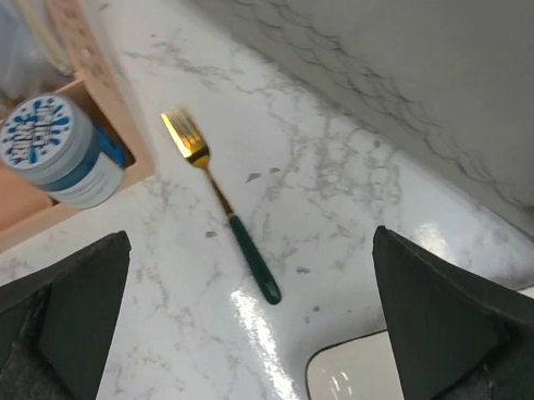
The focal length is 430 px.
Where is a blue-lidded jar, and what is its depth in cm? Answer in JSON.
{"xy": [50, 142], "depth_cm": 28.4}
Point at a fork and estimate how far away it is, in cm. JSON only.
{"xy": [188, 139], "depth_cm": 38.3}
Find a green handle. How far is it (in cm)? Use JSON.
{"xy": [268, 286], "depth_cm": 35.3}
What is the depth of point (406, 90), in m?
0.366
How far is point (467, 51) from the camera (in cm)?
36.7
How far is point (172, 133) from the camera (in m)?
0.388
